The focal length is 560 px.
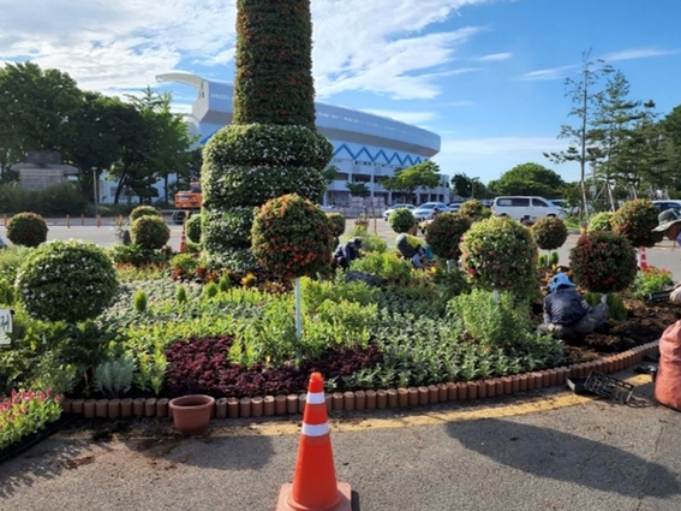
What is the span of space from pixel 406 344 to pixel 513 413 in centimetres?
145

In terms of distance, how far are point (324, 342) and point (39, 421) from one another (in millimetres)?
2406

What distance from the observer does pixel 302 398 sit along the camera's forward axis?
4538 millimetres

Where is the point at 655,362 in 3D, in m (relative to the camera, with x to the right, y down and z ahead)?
(3.36, 1.14, 5.82)

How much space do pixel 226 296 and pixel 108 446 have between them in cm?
384

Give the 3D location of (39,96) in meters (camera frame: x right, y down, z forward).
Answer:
(-23.22, -12.26, 44.38)

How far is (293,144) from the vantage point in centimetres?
951

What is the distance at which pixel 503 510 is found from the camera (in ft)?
10.2

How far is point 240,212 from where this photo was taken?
9.57 meters

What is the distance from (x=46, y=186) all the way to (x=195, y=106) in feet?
121

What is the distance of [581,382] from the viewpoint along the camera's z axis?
193 inches

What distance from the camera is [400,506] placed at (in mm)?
3176

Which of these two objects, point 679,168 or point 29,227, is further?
point 679,168

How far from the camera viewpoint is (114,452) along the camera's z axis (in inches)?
154

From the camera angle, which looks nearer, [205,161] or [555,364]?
[555,364]

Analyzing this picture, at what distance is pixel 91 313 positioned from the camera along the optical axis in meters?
5.03

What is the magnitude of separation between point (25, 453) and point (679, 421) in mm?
4761

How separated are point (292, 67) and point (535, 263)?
5.81 metres

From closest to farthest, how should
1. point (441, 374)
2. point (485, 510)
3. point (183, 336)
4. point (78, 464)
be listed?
point (485, 510) → point (78, 464) → point (441, 374) → point (183, 336)

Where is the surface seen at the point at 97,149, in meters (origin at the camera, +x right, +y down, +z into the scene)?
(-19.23, -8.42, 45.52)

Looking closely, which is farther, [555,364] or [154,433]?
[555,364]

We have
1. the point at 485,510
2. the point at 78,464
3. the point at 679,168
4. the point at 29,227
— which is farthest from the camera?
the point at 679,168

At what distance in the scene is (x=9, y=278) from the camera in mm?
8287
